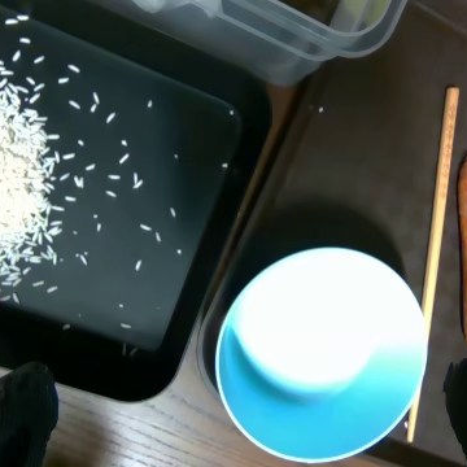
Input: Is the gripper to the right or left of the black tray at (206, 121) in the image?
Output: right
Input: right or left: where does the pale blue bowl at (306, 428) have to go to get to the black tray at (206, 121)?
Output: left
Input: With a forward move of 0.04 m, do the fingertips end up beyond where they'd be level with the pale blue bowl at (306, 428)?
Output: no
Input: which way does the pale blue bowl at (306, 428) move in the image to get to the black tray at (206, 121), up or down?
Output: up
